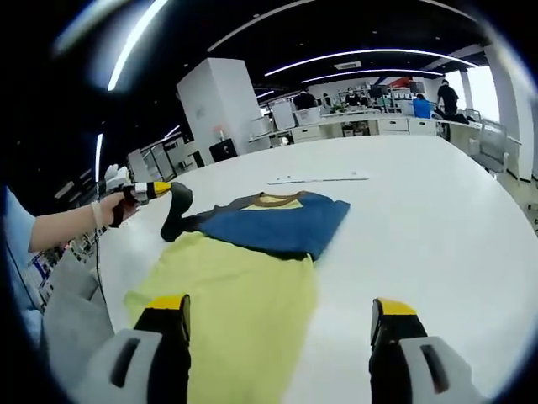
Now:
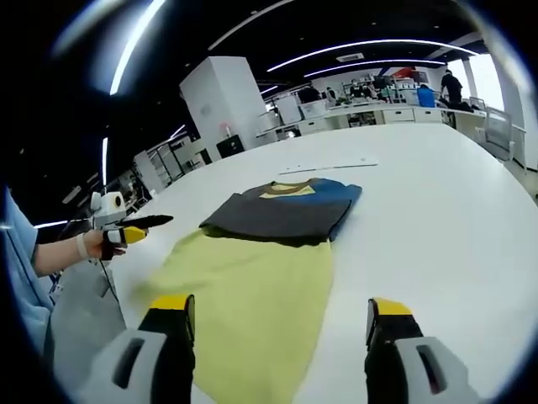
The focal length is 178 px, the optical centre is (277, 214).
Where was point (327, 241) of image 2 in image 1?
[310, 257]
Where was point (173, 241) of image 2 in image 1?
[161, 249]
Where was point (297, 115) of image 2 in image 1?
[291, 122]
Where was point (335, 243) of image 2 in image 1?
[320, 259]
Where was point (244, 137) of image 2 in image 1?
[237, 141]
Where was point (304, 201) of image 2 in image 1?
[291, 215]
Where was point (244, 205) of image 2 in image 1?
[231, 216]
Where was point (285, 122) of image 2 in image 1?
[279, 128]
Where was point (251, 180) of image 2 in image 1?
[240, 190]
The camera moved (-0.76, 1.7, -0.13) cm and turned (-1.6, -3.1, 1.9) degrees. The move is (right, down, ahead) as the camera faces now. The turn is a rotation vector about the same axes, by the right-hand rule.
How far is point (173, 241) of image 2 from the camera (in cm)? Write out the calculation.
Same point in image 1: (161, 249)
Lens distortion: too large to triangulate
Depth by eye ~ 40.6 cm
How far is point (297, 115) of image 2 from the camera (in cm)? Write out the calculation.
Same point in image 1: (291, 122)
Lens distortion: too large to triangulate
Depth by eye ~ 217.3 cm
